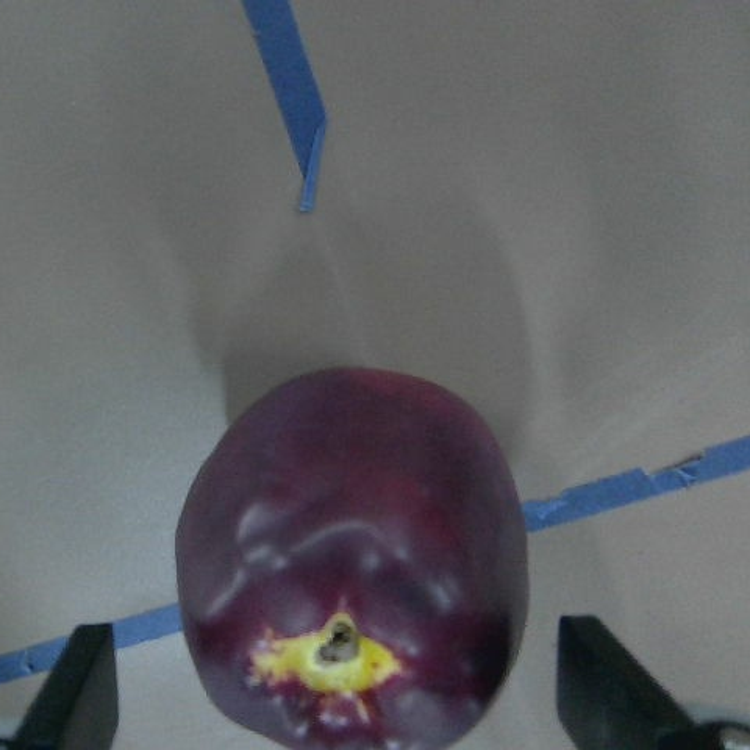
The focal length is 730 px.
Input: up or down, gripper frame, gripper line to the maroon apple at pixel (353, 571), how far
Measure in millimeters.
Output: up: 28 mm
